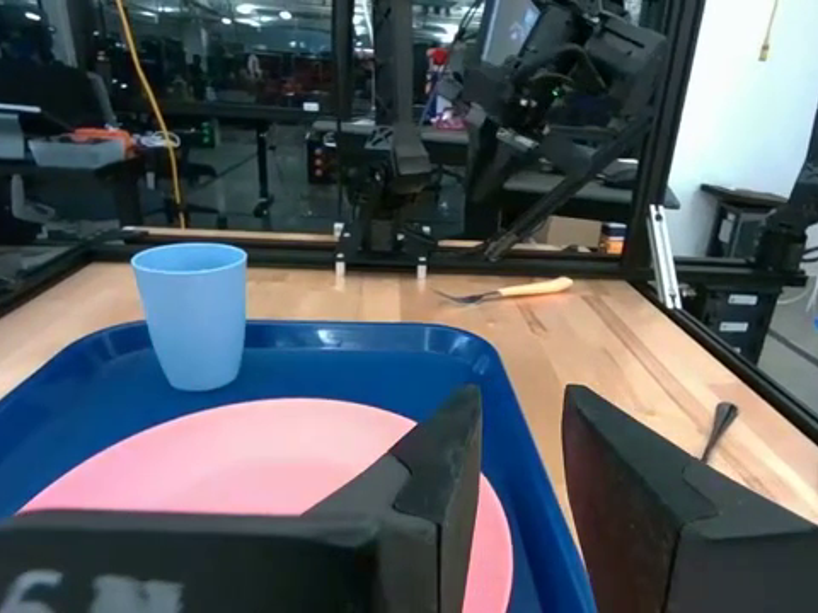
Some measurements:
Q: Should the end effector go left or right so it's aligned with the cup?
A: The cup? left.
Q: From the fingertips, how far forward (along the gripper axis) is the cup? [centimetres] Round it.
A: 29 cm in the pointing direction.
